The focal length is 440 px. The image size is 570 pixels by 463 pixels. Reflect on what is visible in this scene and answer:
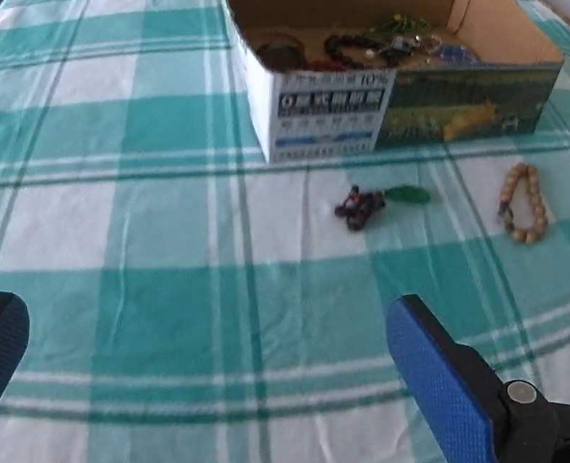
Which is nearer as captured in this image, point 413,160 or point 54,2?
point 413,160

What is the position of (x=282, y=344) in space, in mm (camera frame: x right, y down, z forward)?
(0, 63, 242)

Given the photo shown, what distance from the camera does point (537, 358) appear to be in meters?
0.25

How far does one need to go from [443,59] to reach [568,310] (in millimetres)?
283

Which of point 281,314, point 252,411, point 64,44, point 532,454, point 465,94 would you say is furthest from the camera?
point 64,44

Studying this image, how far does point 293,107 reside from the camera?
282 millimetres

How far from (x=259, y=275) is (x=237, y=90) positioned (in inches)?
7.27

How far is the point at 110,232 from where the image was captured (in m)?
0.27

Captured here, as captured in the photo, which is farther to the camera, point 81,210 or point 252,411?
point 81,210

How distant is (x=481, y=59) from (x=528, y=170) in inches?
6.49

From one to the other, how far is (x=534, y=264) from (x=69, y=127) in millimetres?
380

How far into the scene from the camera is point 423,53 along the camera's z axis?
16.64 inches

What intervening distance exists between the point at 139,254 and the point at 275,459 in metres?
0.15

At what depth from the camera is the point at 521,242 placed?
11.76 inches

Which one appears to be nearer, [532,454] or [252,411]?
[532,454]

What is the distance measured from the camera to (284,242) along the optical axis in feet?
0.93

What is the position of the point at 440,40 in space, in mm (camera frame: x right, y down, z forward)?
(172, -192, 415)

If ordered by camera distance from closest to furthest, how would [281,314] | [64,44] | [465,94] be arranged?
[281,314]
[465,94]
[64,44]

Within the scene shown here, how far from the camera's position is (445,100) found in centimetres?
30.7

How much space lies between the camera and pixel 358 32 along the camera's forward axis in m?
0.45

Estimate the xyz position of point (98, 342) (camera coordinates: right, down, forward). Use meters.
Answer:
(-0.102, 0.065, 0.227)

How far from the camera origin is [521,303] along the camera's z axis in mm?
269

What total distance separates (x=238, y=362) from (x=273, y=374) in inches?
0.79
